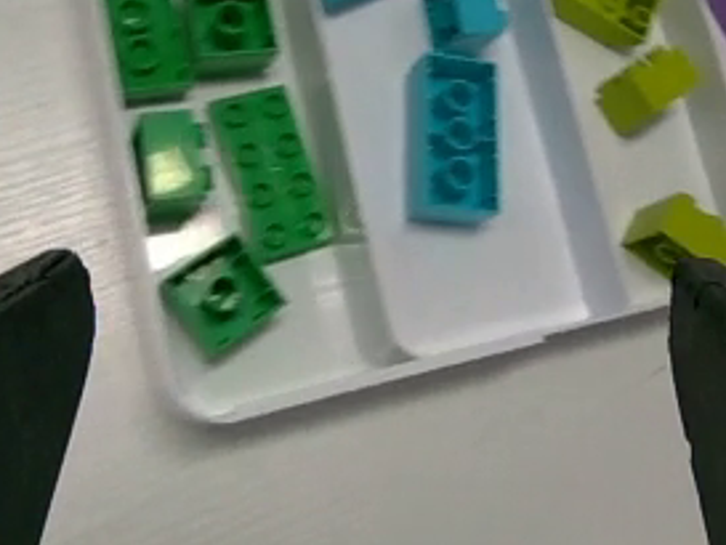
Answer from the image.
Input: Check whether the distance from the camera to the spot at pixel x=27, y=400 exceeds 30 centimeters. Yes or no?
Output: No
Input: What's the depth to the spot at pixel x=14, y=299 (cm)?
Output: 12.6 centimeters, roughly.
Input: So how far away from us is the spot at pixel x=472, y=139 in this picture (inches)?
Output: Depth: 16.1 inches.
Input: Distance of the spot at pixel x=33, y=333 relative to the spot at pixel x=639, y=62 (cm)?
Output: 36.5 centimeters or so.
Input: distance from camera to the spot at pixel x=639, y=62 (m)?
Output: 0.444 meters.
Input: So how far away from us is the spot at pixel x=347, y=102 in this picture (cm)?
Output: Approximately 41.7 centimeters.
